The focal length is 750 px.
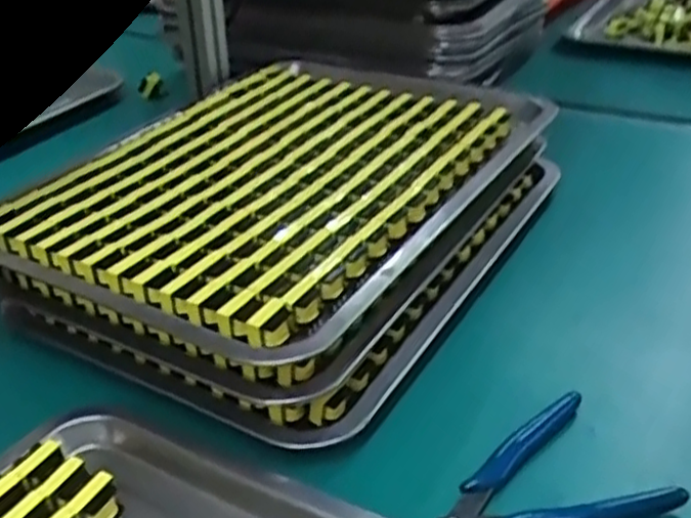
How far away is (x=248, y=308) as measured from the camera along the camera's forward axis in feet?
1.286

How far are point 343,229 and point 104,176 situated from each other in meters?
0.193

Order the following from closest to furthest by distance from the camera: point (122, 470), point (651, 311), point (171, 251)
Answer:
point (122, 470) < point (171, 251) < point (651, 311)

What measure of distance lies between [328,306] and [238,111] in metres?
0.270

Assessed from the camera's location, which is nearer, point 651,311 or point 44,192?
point 44,192

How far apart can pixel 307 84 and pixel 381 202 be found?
22.0 cm

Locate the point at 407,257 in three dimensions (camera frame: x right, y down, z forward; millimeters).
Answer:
(35, -1, 426)

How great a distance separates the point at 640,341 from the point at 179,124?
0.999 m

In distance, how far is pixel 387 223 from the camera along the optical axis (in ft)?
1.512

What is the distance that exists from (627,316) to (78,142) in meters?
0.918

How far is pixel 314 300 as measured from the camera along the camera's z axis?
40.2 centimetres

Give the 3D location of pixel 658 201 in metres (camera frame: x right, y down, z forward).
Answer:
(0.380, -0.070, 0.921)

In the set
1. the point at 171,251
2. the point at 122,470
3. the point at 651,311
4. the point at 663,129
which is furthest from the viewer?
the point at 651,311

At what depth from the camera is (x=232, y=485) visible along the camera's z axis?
0.373 meters

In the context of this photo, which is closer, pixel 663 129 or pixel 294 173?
pixel 294 173

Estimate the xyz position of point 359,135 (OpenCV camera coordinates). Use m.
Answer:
(0.011, -0.094, 0.573)

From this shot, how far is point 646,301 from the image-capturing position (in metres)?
1.194

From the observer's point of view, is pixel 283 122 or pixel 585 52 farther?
pixel 585 52

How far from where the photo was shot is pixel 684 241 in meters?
1.005

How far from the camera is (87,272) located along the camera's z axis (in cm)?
43.6

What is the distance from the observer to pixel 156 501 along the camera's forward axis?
1.238 ft

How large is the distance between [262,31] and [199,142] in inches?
10.51

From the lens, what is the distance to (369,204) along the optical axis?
1.574 feet
